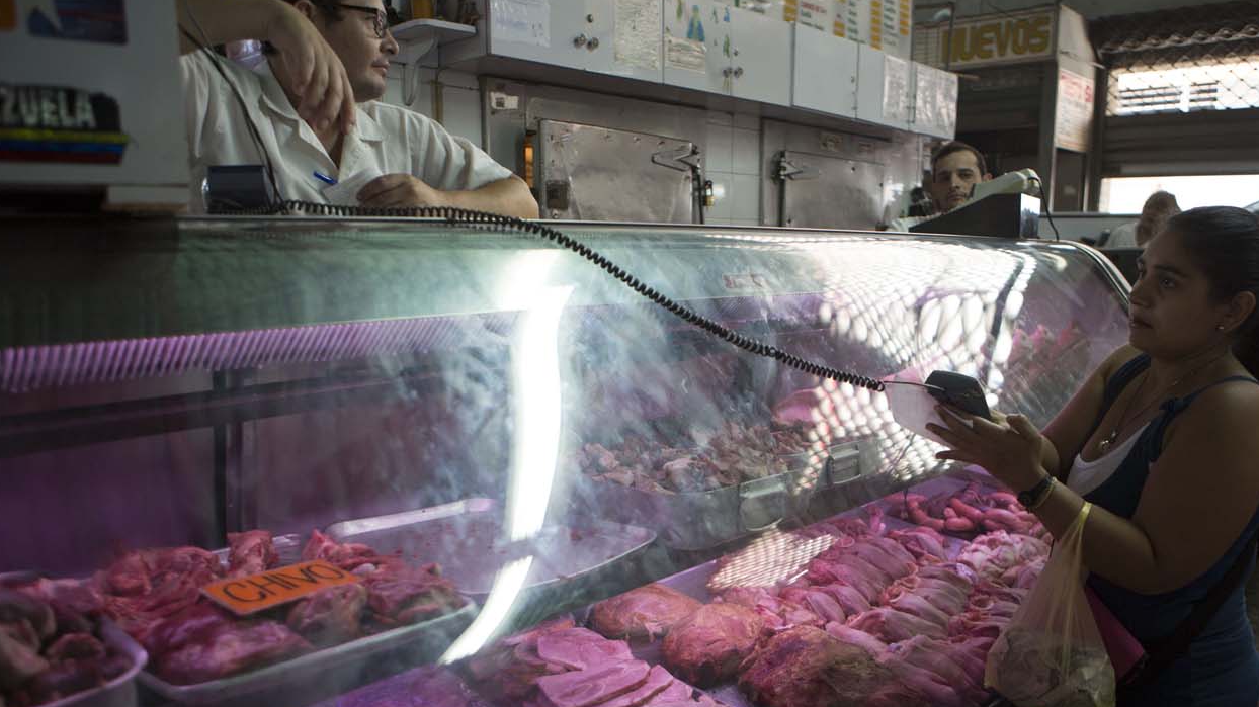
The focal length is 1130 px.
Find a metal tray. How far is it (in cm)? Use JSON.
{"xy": [321, 657], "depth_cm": 128.1}
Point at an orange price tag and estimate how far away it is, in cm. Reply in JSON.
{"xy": [276, 587], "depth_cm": 137.5}
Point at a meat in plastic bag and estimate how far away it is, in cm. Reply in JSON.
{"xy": [1054, 643], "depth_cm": 184.8}
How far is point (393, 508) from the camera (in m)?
1.671
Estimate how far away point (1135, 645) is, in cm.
183.7
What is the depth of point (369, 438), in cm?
170.0
